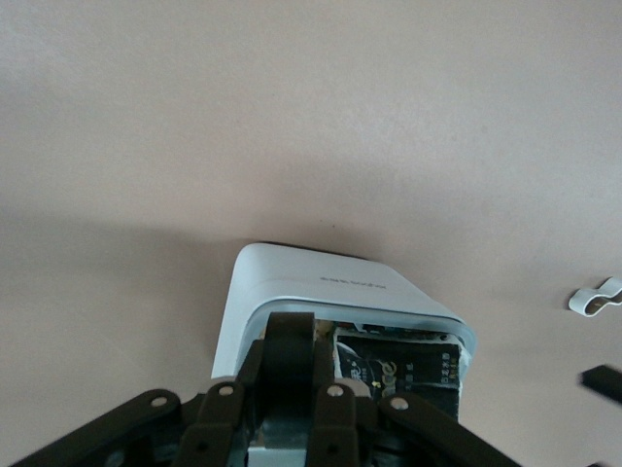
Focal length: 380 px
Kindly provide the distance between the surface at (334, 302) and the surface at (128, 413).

Best guess: 12.5 cm.

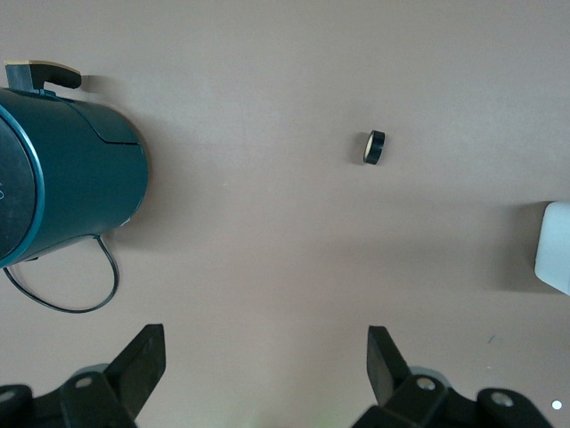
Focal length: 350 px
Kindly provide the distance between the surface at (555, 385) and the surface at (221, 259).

Best guess: 67.3 cm.

